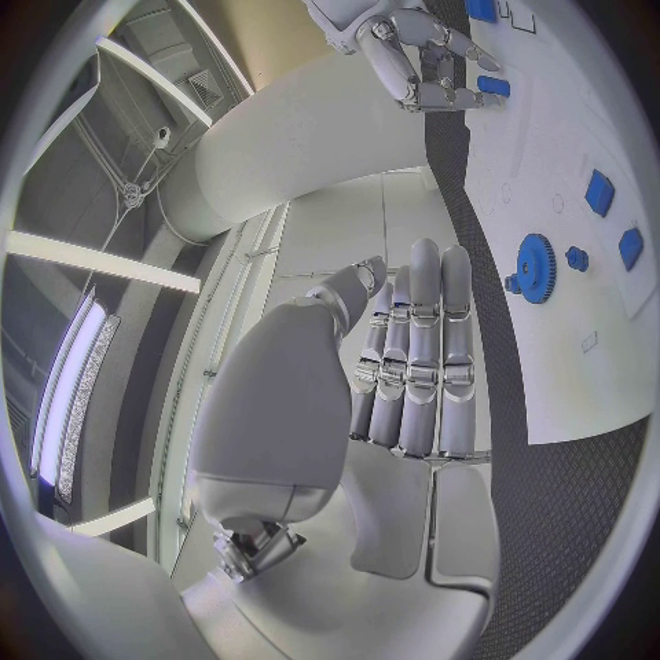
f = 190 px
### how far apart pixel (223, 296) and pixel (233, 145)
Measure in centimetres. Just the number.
108.4

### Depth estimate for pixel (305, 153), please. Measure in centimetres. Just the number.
87.0

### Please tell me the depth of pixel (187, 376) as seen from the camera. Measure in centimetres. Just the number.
134.4

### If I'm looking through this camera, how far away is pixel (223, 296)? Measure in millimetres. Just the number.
1599

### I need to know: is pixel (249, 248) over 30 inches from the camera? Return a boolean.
true

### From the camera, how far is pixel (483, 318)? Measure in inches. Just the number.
11.4

